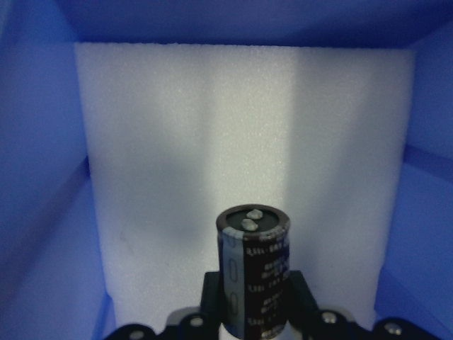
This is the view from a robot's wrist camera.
What planar nudge makes the fingers point straight at the capacitor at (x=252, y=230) (inches)? Answer in JSON. Use signs: + is right and up. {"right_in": -0.1, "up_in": 1.4}
